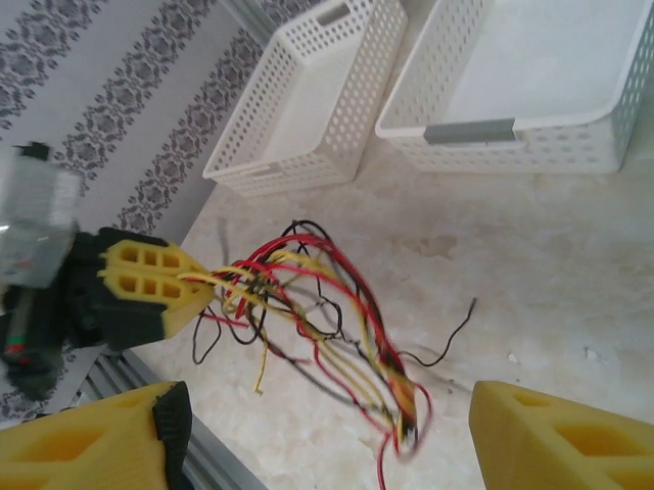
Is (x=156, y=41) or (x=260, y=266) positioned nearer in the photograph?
(x=260, y=266)

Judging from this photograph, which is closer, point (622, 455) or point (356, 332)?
point (622, 455)

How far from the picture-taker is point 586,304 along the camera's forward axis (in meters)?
0.29

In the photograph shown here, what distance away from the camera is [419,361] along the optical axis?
348 mm

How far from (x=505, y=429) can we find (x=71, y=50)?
804 millimetres

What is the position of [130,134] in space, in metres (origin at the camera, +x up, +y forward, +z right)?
(0.208, 0.719, -0.355)

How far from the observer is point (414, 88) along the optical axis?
43.2 cm

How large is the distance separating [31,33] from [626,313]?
82.4cm

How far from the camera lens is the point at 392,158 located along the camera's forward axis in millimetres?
495

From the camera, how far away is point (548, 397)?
7.9 centimetres

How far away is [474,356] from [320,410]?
0.514 ft

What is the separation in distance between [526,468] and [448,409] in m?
0.27

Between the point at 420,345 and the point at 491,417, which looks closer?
the point at 491,417

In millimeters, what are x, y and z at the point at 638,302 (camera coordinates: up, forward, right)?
(-36, 270, 212)

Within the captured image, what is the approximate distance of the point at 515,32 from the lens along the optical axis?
46.2cm

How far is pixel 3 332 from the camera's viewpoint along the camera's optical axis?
0.633 feet

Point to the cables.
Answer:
[307, 296]

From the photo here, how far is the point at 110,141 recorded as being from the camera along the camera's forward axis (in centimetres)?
70.0
